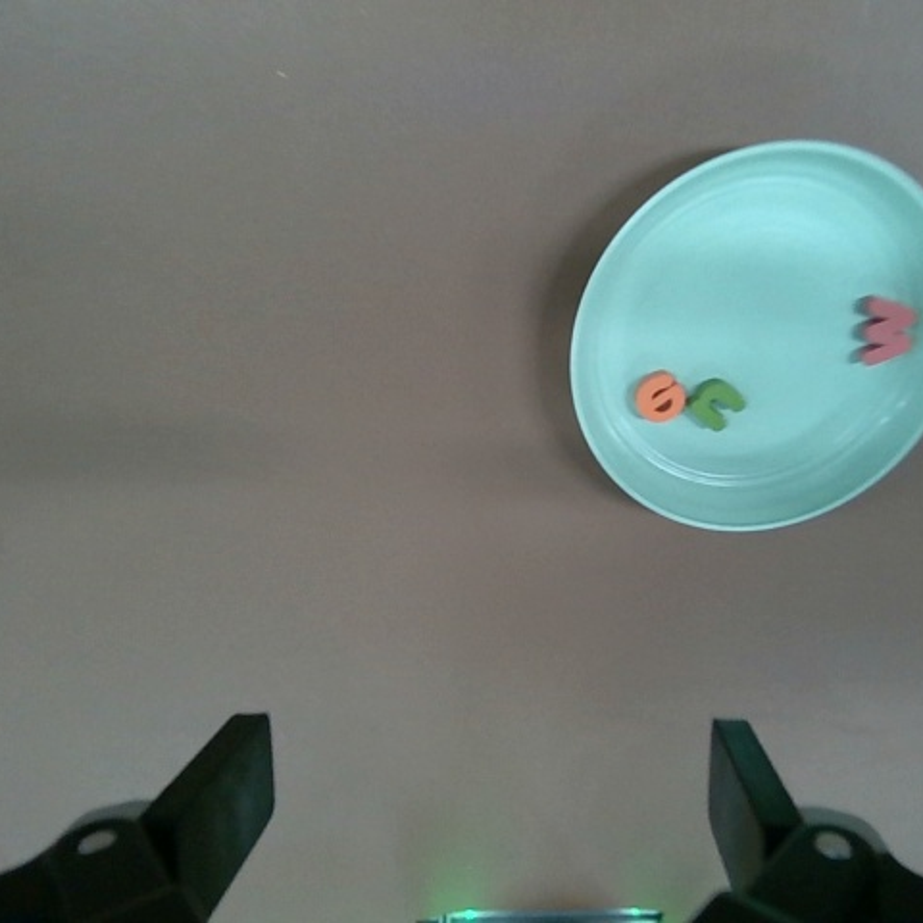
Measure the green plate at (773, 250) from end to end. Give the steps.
True size ≈ 19.9 cm
Opposite edges: (618, 486), (917, 186)
Size in pixels = √((917 − 618)² + (486 − 186)²) = 424 px
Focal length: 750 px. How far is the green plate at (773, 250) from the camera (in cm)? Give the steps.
Depth = focal length × true size ÷ size in pixels = 750 × 19.9 ÷ 424 = 35.2 cm
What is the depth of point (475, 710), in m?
0.49
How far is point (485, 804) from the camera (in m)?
0.53
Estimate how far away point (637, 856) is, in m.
0.57
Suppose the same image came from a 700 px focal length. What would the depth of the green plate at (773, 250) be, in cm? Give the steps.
Depth = focal length × true size ÷ size in pixels = 700 × 19.9 ÷ 424 = 32.9 cm
